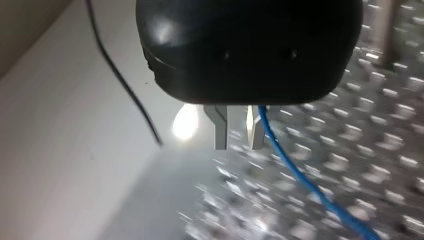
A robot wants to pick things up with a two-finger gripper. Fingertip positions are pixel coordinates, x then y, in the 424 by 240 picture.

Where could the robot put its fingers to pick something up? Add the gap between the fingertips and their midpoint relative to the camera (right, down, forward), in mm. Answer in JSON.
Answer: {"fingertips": [[270, 180], [310, 153]], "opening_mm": 25, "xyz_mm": [40, 20, 162]}

